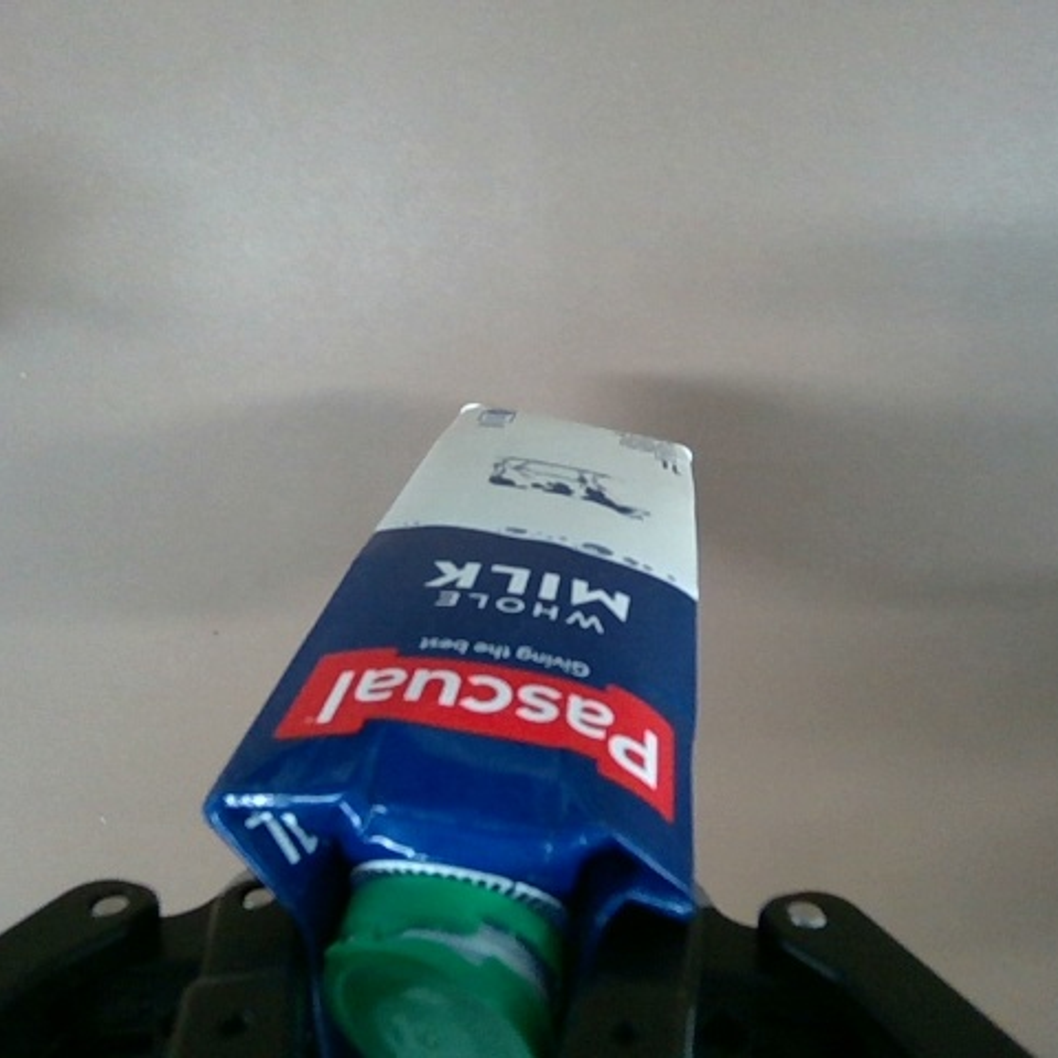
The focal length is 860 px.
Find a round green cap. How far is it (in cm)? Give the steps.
Position in the image: (441, 964)
Edge pixels: (325, 965), (560, 965)
Span in pixels = 560 − 325 = 235 px
Actual span ≈ 2.8 cm
Depth = focal length × actual span / span in pixels = 860 × 2.8 / 235 = 10.2 cm
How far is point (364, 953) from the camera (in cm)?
9.8
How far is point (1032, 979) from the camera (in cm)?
48.5
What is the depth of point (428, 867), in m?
0.100
